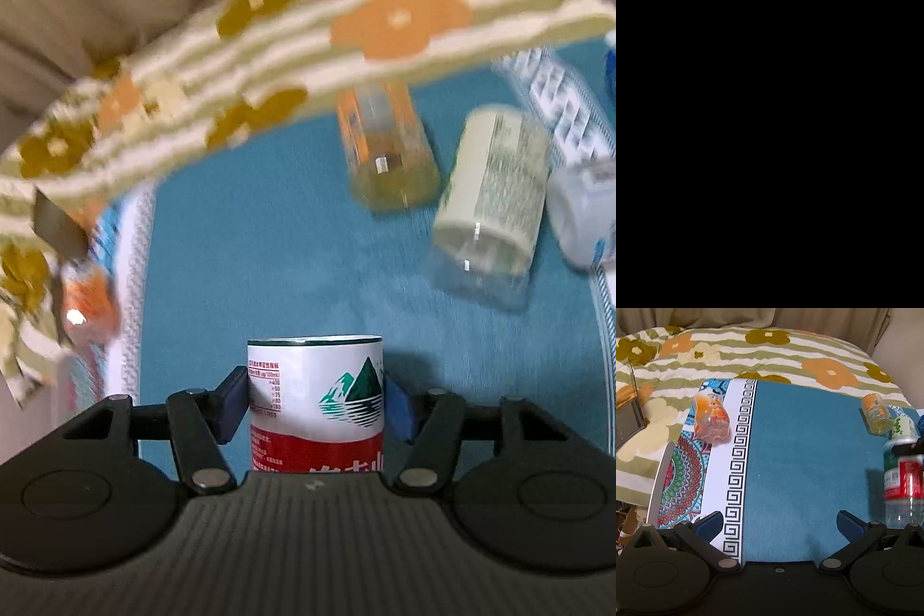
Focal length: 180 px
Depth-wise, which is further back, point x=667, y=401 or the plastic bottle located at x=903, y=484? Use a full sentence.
Of point x=667, y=401 and the plastic bottle located at x=903, y=484, the more remote from the camera is point x=667, y=401.
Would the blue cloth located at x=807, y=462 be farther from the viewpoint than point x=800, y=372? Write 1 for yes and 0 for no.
0
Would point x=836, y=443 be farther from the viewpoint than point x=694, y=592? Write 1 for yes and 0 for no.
1
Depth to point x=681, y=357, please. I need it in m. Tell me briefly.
The photo places point x=681, y=357 at a depth of 0.721 metres.
